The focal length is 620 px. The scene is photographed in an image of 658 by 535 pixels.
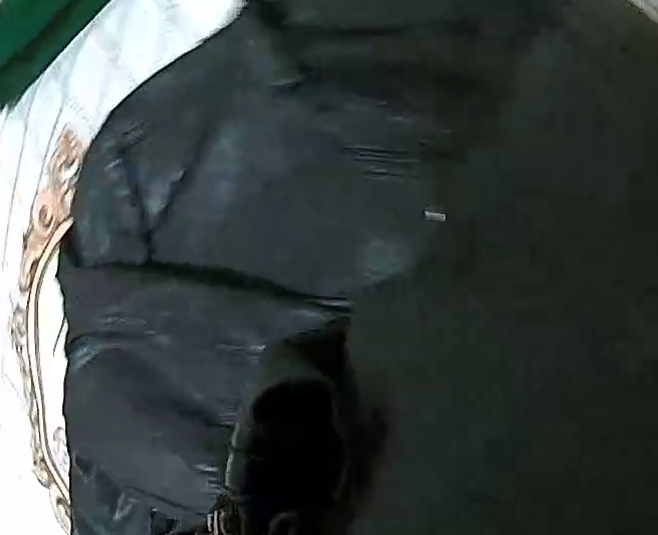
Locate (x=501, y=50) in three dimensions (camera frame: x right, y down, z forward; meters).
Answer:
(0.055, -0.071, 0.186)

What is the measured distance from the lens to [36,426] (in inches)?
19.77

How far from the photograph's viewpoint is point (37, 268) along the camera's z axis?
48.3 cm

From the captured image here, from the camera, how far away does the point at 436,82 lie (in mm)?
196

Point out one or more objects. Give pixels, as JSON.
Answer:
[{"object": "jacket", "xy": [526, 355]}]

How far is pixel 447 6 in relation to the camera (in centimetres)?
19.4

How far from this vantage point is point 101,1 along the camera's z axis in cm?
40.7

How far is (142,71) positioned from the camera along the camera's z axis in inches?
15.59

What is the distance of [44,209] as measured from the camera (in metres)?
0.478

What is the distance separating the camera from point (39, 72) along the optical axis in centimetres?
46.8

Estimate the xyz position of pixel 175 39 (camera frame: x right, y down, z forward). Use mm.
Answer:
(-94, -151, 375)
